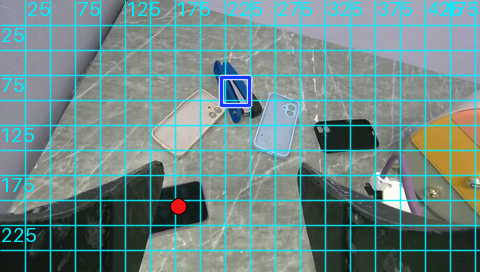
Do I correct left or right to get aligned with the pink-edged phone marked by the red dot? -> Left.
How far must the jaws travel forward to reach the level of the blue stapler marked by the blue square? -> 0.325 metres.
